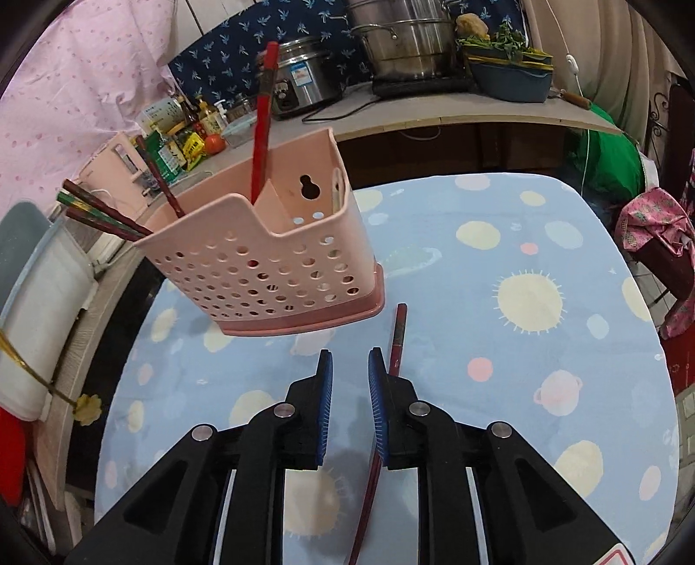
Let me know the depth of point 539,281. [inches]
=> 7.7 in from the camera.
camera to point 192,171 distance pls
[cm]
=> Somewhere near 71.1 cm.
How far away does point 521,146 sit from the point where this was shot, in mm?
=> The camera is 513 mm from point 521,146.
